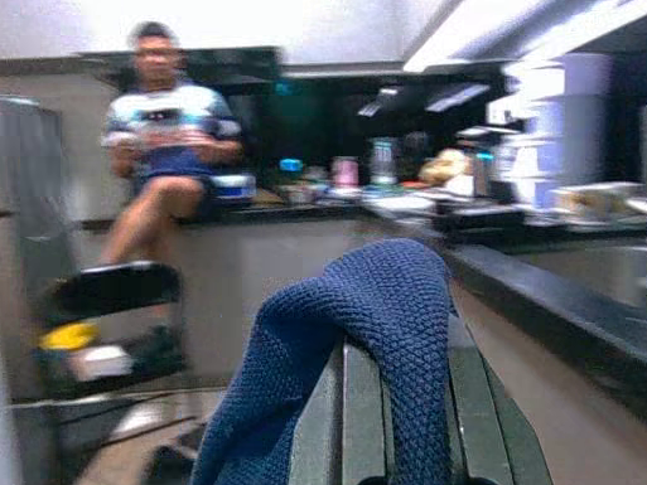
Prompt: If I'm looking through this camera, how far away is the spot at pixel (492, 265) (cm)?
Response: approx. 73.9 centimetres

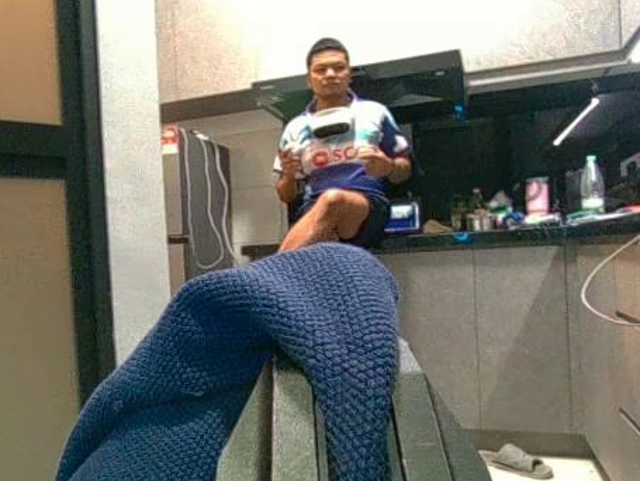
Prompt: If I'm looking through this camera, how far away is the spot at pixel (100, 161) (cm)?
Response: approx. 98.9 centimetres

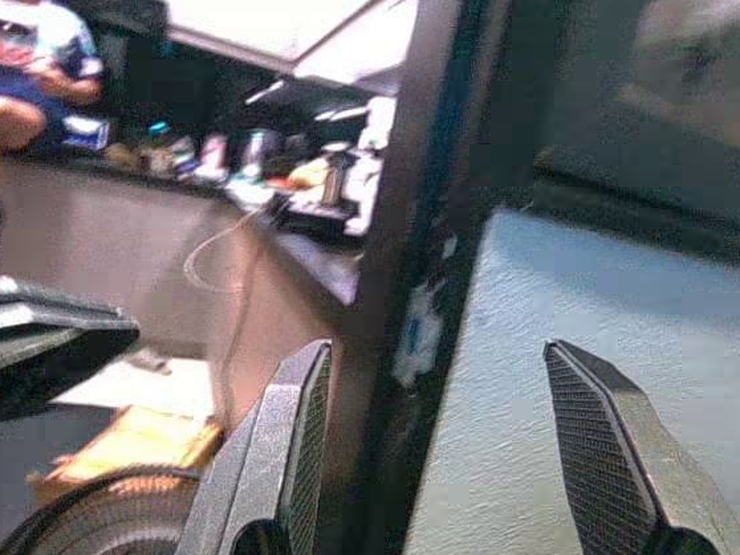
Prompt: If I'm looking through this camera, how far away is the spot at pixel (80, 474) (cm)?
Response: approx. 123.2 centimetres

